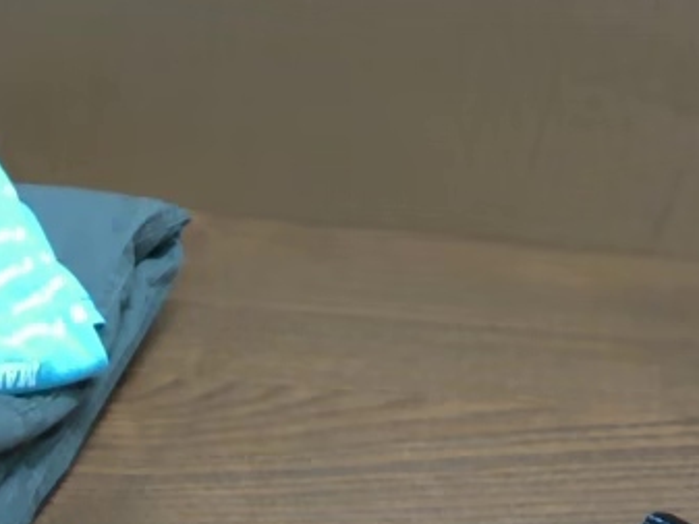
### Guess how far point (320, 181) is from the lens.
Approx. 24.1 inches.

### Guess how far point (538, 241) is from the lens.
Approx. 25.8 inches.

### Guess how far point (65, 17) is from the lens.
Approx. 20.9 inches.

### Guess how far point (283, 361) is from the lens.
Approx. 16.6 inches.

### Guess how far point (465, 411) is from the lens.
Approx. 15.9 inches.

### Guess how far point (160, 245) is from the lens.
Approx. 15.9 inches.

